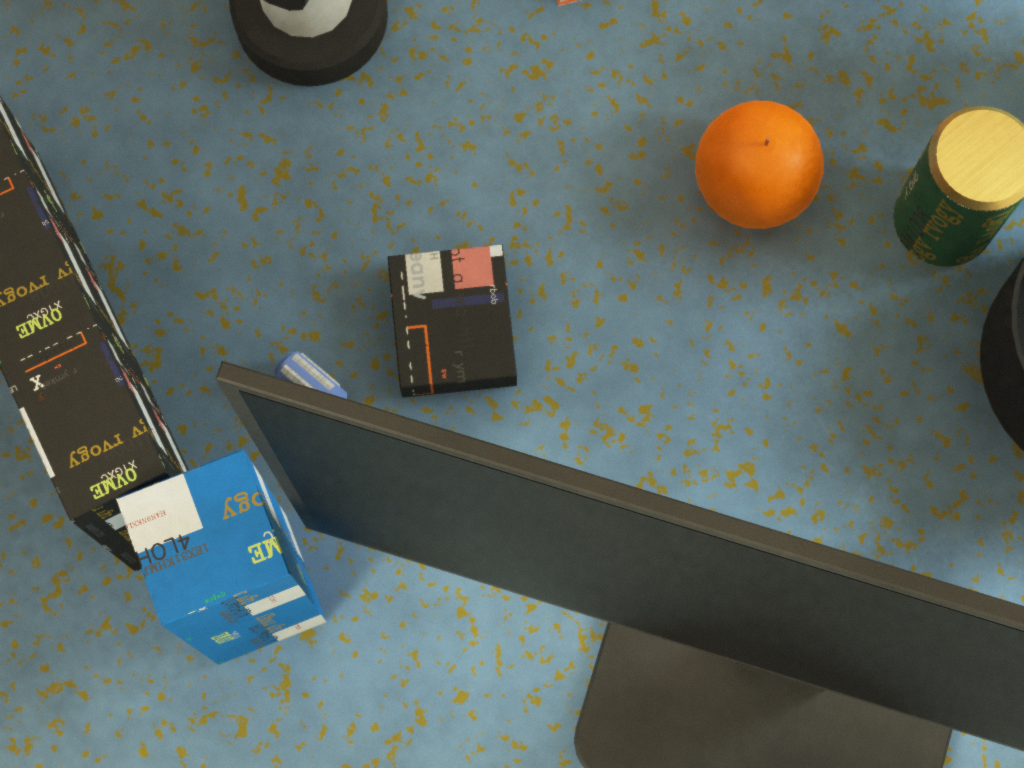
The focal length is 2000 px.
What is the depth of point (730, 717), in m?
1.220
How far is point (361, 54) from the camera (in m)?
1.309
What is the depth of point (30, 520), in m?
1.260
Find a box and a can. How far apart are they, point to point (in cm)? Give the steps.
Box: at (452, 321), depth ≈ 126.3 cm
Can: at (962, 187), depth ≈ 118.3 cm
Gap in the image plane ≈ 31.4 cm
Depth gap = 126.3 - 118.3 = 8.0 cm
Distance = √(gap in the image plane² + depth gap²) = √(31.4² + 8.0²) = 32.4 cm
